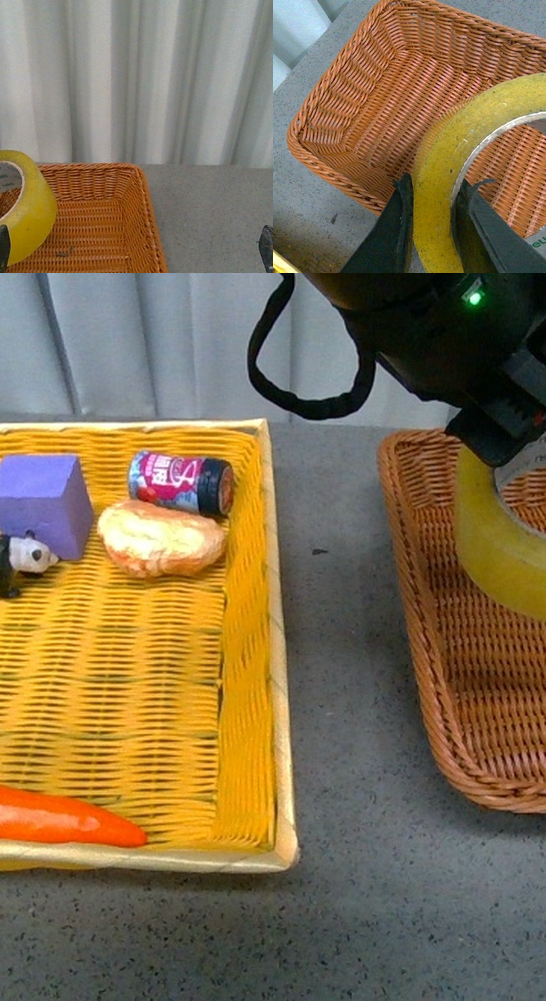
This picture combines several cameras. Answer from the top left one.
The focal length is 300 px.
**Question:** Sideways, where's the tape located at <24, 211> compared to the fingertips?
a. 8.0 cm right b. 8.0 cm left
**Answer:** b.

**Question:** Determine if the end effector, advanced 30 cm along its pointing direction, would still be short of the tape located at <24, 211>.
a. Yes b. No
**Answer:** b.

